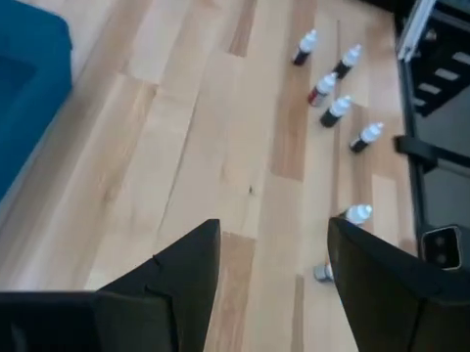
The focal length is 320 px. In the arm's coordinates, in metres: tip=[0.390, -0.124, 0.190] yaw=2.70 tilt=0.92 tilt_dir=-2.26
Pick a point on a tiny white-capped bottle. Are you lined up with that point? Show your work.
Tiny white-capped bottle: pixel (338, 110)
Going straight down, the gripper lands at: (191, 311)
Gap right in the image: about 0.142 m
Gap up in the image: about 0.213 m
Image right, in the arm's axes = (cos(yaw), sin(yaw)) = (cos(2.70), sin(2.70)) = (-0.904, 0.427)
Image up, in the arm's axes = (-sin(yaw), cos(yaw)) = (-0.427, -0.904)
Move = gap right * image right + gap up * image up = 0.142 * (-0.904, 0.427) + 0.213 * (-0.427, -0.904) = (-0.219, -0.132) m
New position = tip + move = (0.390, -0.124) + (-0.219, -0.132) = (0.171, -0.256) m
Distance to move = sqrt((-0.219)^2 + (-0.132)^2) = 0.256 m
Lined up (within 0.02 m)? 0.256 >= 0.02, so no
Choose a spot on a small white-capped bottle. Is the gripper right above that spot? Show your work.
Small white-capped bottle: pixel (349, 60)
Going straight down, the gripper lands at: (191, 311)
Gap right in the image: about 0.167 m
Gap up in the image: about 0.300 m
Image right, in the arm's axes = (cos(yaw), sin(yaw)) = (cos(2.70), sin(2.70)) = (-0.904, 0.427)
Image up, in the arm's axes = (-sin(yaw), cos(yaw)) = (-0.427, -0.904)
Move = gap right * image right + gap up * image up = 0.167 * (-0.904, 0.427) + 0.300 * (-0.427, -0.904) = (-0.279, -0.200) m
New position = tip + move = (0.390, -0.124) + (-0.279, -0.200) = (0.111, -0.324) m
Distance to move = sqrt((-0.279)^2 + (-0.200)^2) = 0.343 m
Lined up (within 0.02 m)? 0.343 >= 0.02, so no
